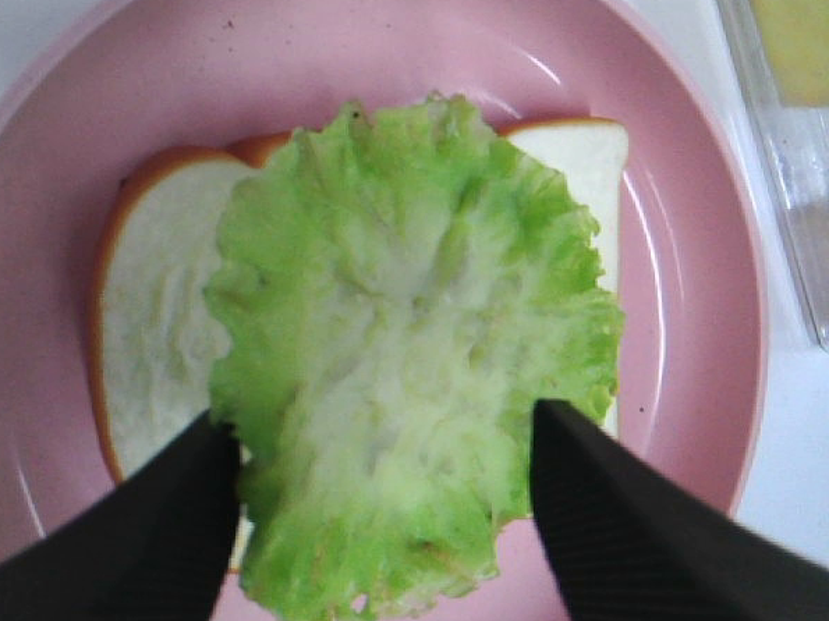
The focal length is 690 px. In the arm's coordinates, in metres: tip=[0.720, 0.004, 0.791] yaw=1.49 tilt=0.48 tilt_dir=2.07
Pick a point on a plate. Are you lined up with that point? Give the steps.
Plate: pixel (211, 57)
Spot straight below the gripper: (380, 452)
Offset right in the picture ~ -0.019 m
Offset up in the picture ~ 0.074 m
Picture right, in the arm's axes = (cos(yaw), sin(yaw)) = (cos(1.49), sin(1.49)) = (0.081, 0.997)
Picture up, in the arm's axes = (-sin(yaw), cos(yaw)) = (-0.997, 0.081)
Move = offset right * picture right + offset up * picture up = -0.019 * (0.081, 0.997) + 0.074 * (-0.997, 0.081) = (-0.075, -0.013) m
New position = tip + move = (0.720, 0.004) + (-0.075, -0.013) = (0.645, -0.009) m
Length of the move = sqrt((-0.075)**2 + (-0.013)**2) = 0.076 m
Lined up (within 0.02 m)? 0.076 >= 0.02, so no
